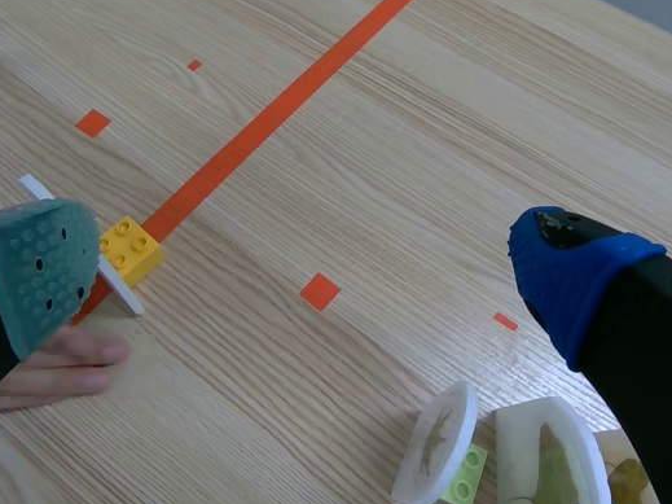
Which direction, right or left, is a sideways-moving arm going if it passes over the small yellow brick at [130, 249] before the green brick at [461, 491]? Right.
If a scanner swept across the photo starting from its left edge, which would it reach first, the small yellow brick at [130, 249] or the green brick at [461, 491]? The small yellow brick.
